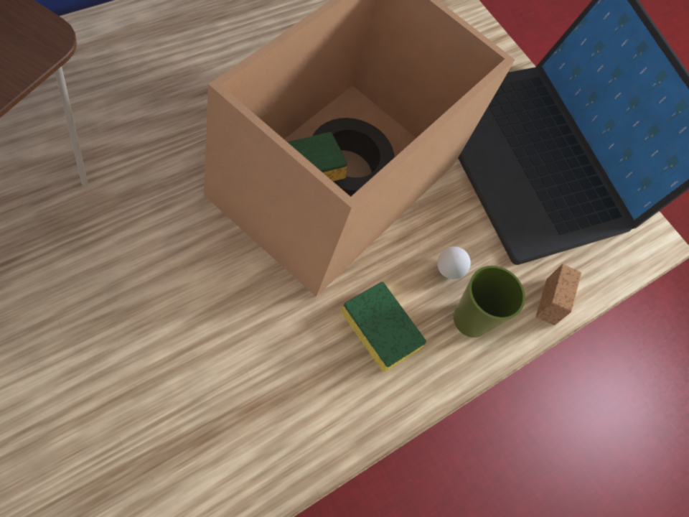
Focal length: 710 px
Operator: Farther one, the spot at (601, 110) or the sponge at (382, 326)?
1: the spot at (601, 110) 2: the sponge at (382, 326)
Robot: 1: the spot at (601, 110)
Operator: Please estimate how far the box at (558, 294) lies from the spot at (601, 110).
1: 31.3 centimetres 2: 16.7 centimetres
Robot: 1: 31.3 centimetres
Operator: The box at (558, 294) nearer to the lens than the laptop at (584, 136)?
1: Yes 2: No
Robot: 1: Yes
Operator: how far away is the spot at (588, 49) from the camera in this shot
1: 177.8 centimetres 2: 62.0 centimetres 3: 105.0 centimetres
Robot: 3: 105.0 centimetres
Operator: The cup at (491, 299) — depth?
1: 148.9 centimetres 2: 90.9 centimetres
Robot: 2: 90.9 centimetres
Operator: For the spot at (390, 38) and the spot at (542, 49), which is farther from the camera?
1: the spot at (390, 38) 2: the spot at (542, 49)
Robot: 2: the spot at (542, 49)
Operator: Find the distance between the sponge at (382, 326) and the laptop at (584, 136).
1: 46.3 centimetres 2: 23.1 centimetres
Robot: 1: 46.3 centimetres
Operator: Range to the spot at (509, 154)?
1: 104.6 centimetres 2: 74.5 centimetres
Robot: 1: 104.6 centimetres
